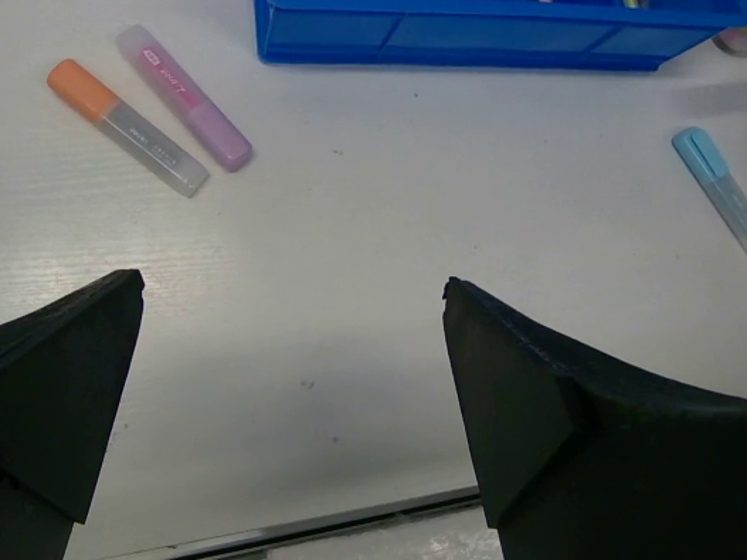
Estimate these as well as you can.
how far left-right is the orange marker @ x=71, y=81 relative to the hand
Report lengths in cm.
14.8 cm left
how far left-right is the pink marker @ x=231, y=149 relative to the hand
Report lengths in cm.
4.8 cm left
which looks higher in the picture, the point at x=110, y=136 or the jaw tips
the point at x=110, y=136
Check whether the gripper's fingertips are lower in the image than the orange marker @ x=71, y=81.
yes
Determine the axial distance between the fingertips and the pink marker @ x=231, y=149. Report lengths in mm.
approximately 189 mm
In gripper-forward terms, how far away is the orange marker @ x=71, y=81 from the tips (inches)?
approximately 8.3 in
